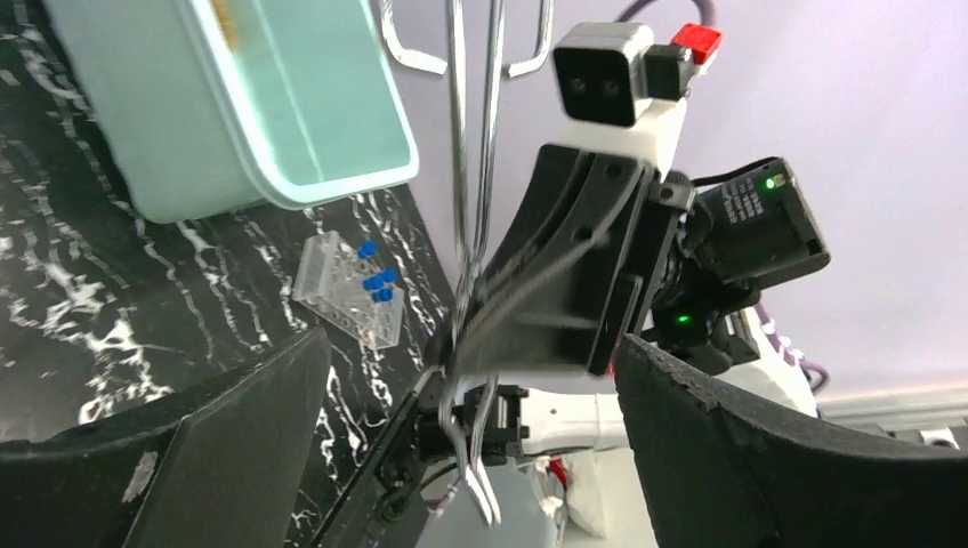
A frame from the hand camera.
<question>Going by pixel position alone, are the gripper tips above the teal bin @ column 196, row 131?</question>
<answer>no</answer>
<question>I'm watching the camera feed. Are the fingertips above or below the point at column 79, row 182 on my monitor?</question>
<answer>below</answer>
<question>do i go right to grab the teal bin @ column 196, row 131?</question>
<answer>no</answer>
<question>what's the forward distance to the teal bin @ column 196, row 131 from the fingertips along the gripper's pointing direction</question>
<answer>18 centimeters</answer>
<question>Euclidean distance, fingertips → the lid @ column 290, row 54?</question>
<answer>43 centimeters</answer>
